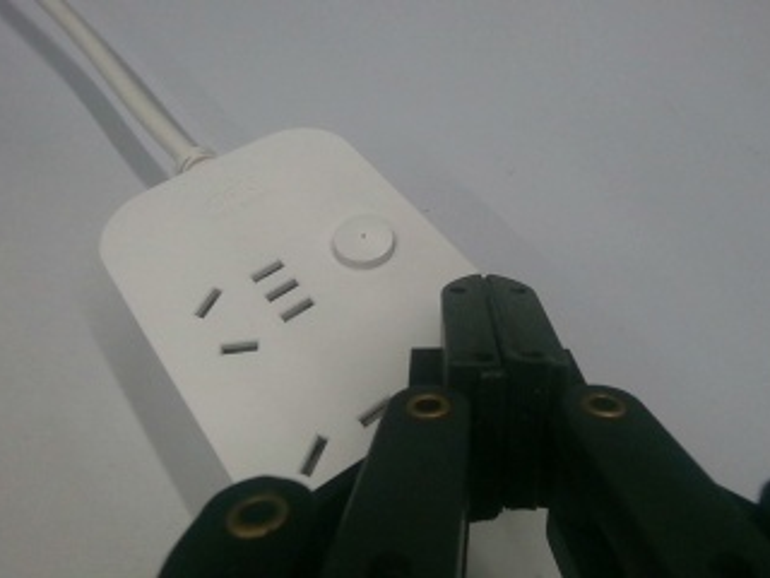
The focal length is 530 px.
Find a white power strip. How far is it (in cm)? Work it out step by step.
Position in the image: (277, 263)
Edge pixels: (171, 374), (426, 223)
Size in pixels = sqrt((426 - 171)^2 + (374 - 223)^2) = 296 px
Real size: about 6.6 cm
Distance from the camera = focal length * real size / size in pixels = 530 * 6.6 / 296 = 11.8 cm
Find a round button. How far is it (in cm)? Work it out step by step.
Position in the image: (364, 234)
Edge pixels: (333, 242), (395, 242)
Size in pixels = 395 - 333 = 62 px
Real size: about 1.5 cm
Distance from the camera = focal length * real size / size in pixels = 530 * 1.5 / 62 = 12.8 cm
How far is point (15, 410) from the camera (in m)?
0.13
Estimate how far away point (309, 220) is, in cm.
12.8
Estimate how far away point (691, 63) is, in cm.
22.8
